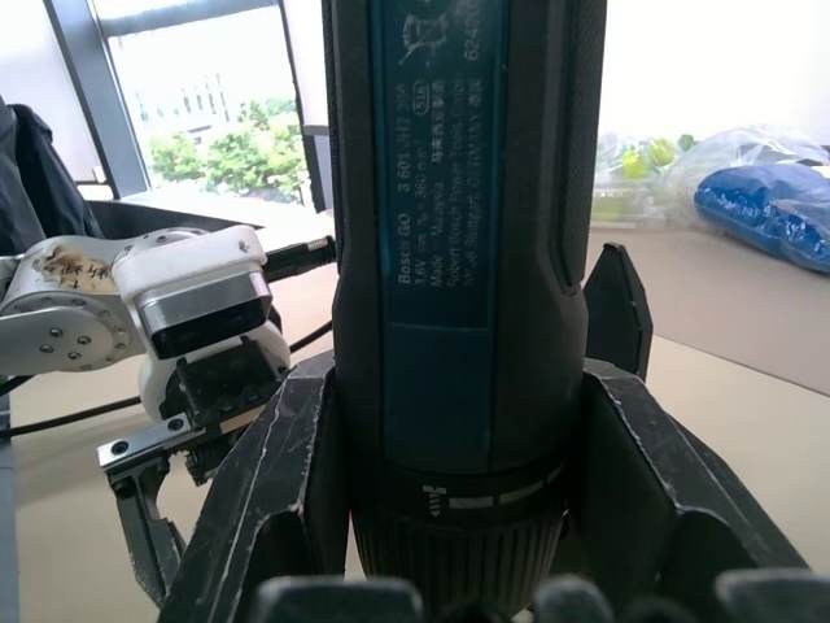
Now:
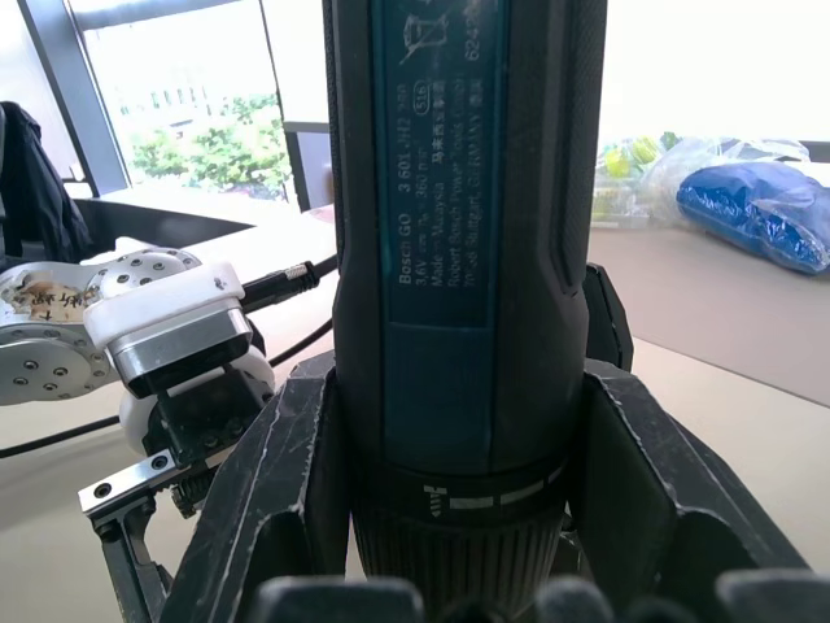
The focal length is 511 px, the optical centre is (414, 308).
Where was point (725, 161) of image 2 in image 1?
[744, 163]
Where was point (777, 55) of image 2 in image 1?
[797, 60]
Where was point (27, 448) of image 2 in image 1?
[55, 426]
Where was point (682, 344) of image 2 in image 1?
[700, 339]
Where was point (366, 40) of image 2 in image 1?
on the gripper
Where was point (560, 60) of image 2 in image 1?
on the gripper
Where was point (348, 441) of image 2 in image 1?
on the gripper
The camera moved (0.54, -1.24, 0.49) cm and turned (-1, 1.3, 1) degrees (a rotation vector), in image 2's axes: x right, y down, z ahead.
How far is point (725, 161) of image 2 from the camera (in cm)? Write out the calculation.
In image 1: (744, 163)
Lens distortion: small
With the camera's turn undone = (744, 163) rotated by (1, -1.3, -1) degrees = (727, 150)
Shift in y = 150 - 161 = -11 px
Pixels from centre = 150 - 308 = -158 px
Depth = (focal length · move down - pixels from centre · move ahead) / shift = (511 · (-1.24) - (-158) · 0.49) / (-11) = (-633.64 - (-77.42)) / (-11) = -556.22 / (-11) = 50.6 cm
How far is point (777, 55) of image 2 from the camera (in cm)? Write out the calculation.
In image 1: (797, 60)
Lens distortion: small
With the camera's turn undone = (797, 60) rotated by (1, -1.3, -1) degrees = (778, 47)
Shift in y = 47 - 55 = -8 px, too small to triangulate
Depth ≈ 67.2 cm
